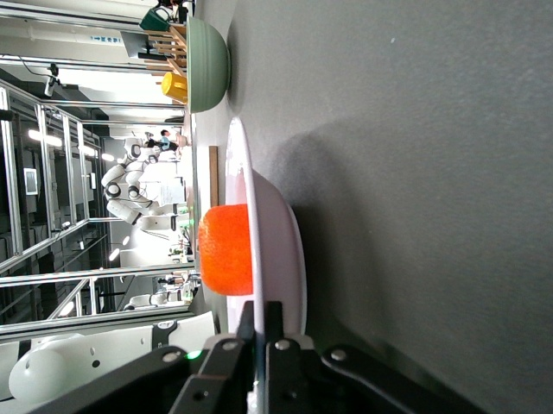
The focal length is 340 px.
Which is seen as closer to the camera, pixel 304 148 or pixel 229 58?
pixel 304 148

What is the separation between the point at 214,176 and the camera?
2.191 feet

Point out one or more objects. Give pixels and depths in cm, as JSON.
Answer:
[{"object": "plate", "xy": [276, 233], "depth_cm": 16.4}, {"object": "orange", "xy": [226, 250], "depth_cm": 20.9}]

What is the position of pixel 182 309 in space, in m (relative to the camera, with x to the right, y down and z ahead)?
(-0.392, 0.412, 1.359)

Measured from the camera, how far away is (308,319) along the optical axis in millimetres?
205

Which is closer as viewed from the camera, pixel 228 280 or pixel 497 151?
pixel 497 151

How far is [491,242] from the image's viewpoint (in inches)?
3.30

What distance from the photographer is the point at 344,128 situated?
6.11 inches

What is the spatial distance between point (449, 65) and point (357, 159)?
0.06 metres

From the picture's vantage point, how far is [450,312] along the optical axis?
0.319 ft

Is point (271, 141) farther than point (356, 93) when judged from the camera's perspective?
Yes

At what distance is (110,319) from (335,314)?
4.420ft

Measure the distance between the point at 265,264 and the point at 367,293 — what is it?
0.152 feet

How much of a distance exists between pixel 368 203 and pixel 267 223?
5.0 centimetres

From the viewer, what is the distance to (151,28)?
101.9cm

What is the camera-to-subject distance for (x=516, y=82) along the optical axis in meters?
0.08

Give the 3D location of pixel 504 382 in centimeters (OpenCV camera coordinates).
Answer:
(5.5, 4.3, 8.2)

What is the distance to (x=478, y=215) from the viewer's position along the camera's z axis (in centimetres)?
8.8
